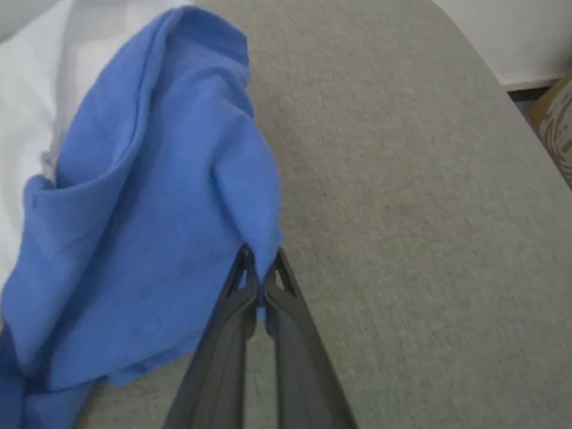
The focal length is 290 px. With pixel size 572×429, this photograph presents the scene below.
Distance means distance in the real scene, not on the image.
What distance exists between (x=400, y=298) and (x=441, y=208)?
6.5 centimetres

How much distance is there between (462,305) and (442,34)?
239mm

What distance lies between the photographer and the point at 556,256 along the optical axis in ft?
0.622

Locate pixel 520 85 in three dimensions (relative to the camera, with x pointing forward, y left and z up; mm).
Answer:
(676, -519, 286)

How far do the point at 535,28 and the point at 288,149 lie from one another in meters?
0.640

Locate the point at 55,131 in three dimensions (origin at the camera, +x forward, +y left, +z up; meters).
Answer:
(0.109, 0.092, 0.033)

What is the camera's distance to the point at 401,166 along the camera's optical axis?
0.196m

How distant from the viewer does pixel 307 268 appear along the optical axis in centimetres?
16.1

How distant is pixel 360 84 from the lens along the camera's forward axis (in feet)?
0.750

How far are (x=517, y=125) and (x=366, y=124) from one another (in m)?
0.121

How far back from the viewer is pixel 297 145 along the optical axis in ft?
0.650

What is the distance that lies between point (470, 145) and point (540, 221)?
0.065 metres

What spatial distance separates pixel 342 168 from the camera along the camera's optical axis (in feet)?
0.632

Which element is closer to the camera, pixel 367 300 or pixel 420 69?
pixel 367 300

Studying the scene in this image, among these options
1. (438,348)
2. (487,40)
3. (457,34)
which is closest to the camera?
(438,348)

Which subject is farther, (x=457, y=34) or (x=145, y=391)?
(x=457, y=34)

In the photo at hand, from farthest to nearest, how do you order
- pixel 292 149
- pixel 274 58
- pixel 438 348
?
pixel 274 58
pixel 292 149
pixel 438 348

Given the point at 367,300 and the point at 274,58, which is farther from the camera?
the point at 274,58

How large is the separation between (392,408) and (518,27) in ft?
2.234

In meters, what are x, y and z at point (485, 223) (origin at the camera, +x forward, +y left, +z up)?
(0.187, -0.121, -0.006)

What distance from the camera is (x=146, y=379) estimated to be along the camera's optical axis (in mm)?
133

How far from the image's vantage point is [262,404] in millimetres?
135

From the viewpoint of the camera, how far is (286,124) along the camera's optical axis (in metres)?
0.205
